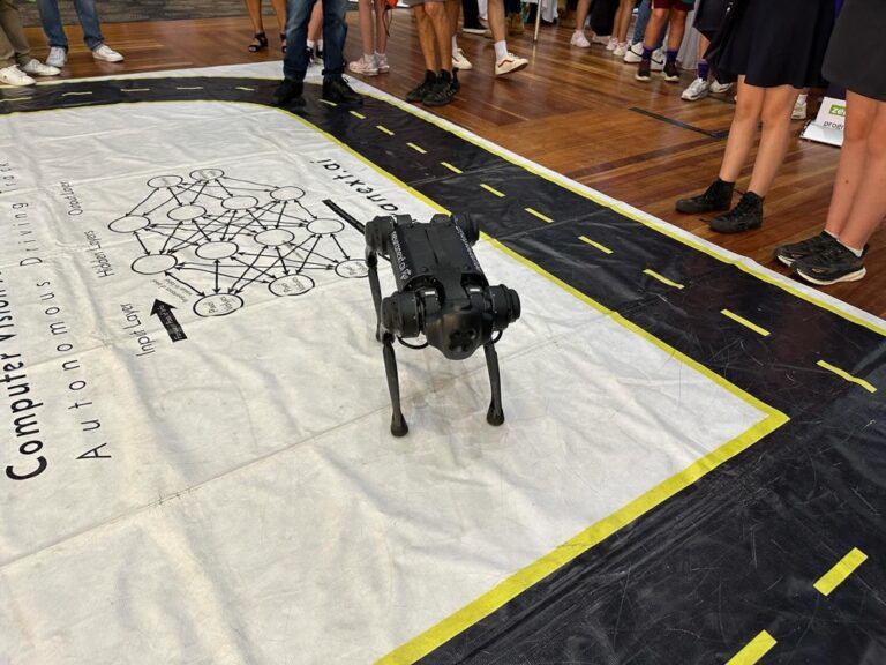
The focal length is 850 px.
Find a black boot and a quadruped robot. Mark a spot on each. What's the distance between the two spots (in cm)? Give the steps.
Black boot: pixel (708, 199), depth ≈ 298.6 cm
Quadruped robot: pixel (436, 298), depth ≈ 181.2 cm
Difference across the image ≈ 103.1 cm
Depth difference = 298.6 - 181.2 = 117.4 cm
Straight-line distance = √(difference across the image² + depth difference²) = √(103.1² + 117.4²) = 156.2 cm
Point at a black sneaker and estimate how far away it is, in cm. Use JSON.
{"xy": [832, 266], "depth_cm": 256.5}
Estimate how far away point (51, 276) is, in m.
2.409
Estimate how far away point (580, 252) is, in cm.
268.8
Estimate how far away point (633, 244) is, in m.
2.752
